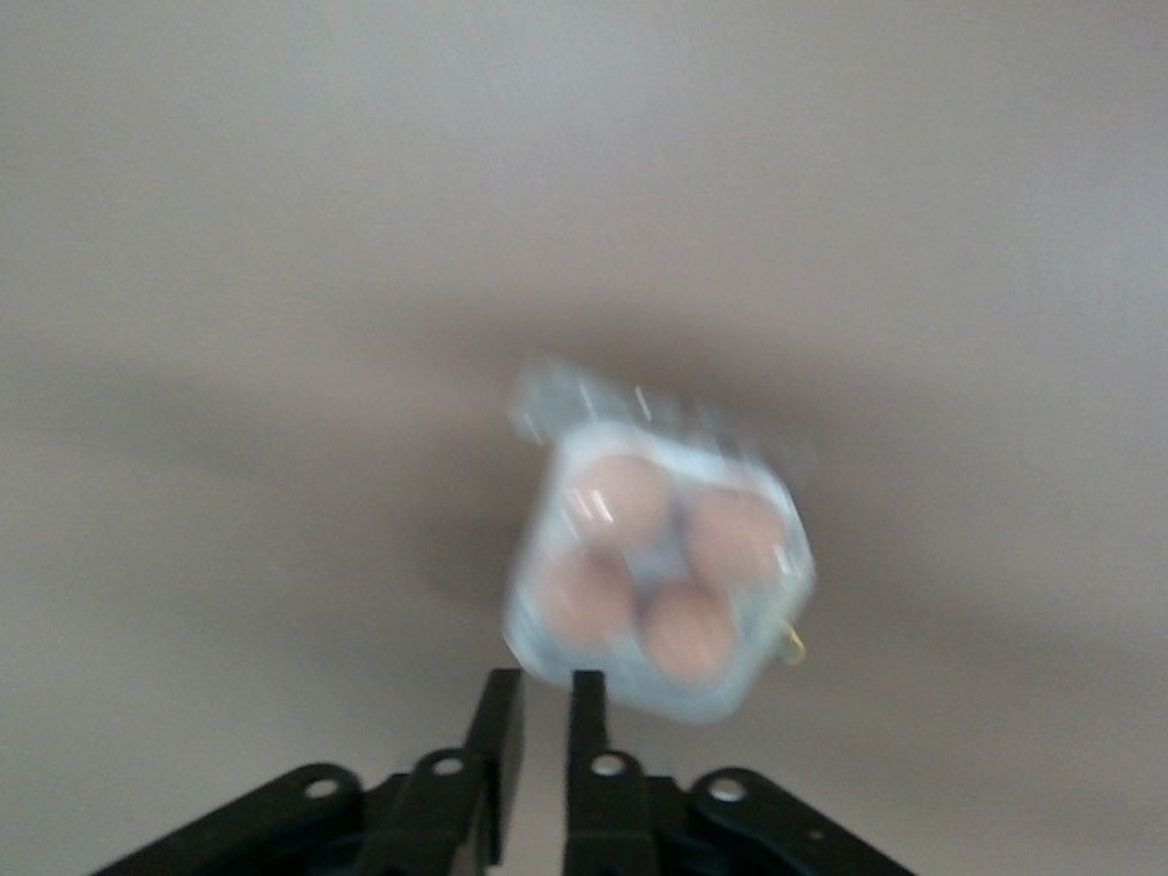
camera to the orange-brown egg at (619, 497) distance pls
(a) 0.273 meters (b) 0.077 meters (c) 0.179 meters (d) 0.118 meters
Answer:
(a)
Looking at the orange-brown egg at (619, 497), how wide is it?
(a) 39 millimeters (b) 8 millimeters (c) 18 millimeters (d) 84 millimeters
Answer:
(a)
